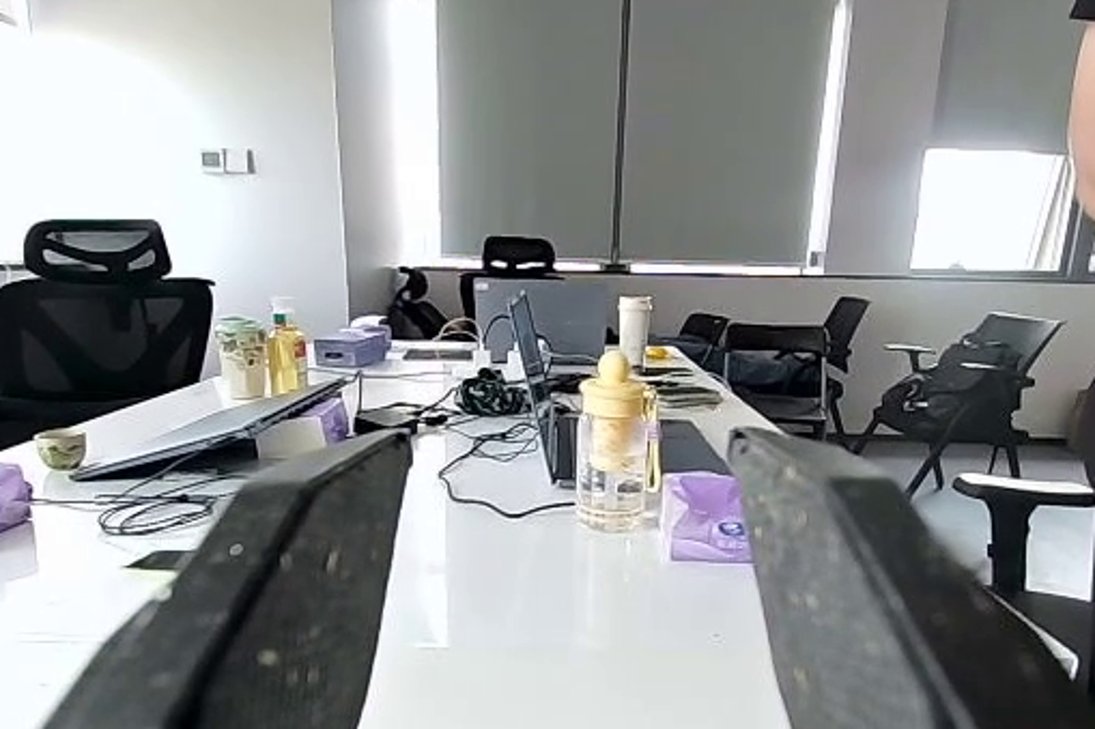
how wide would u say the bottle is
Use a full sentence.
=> The real-world width of the bottle is close to 85 mm.
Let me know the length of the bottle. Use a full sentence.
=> The physical length of the bottle comes to roughly 191 mm.
